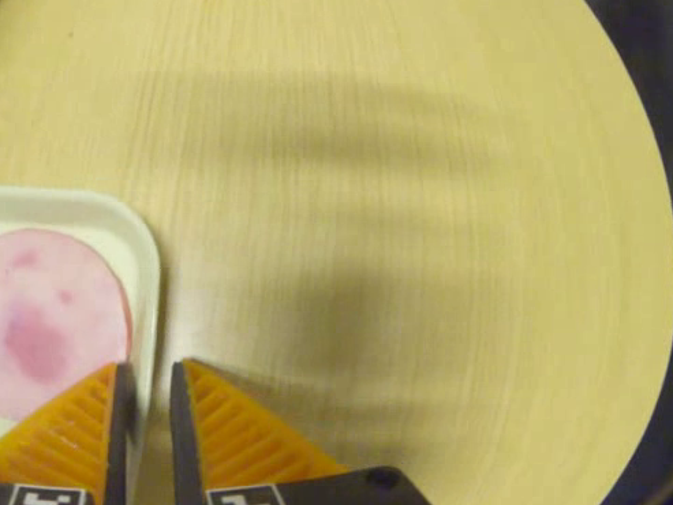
Q: what depth is the spot at (x=160, y=408) at
Use mm. A rough figure will do.
A: 136 mm
Q: Does the spot at (x=464, y=380) fall at a range of less than 100 mm from the camera? Yes or no?
A: no
Q: Estimate how far from the lens the spot at (x=182, y=474) is. Use mm. A rough figure will do.
A: 83 mm
Q: Is the spot at (x=451, y=209) less than 400 mm from the camera? Yes or no?
A: yes
Q: Is the spot at (x=59, y=318) more in the foreground than the spot at (x=249, y=81)? Yes or no?
A: yes
Q: Depth of the spot at (x=30, y=490) from the viewer? Use mm. A rough figure will do.
A: 56 mm
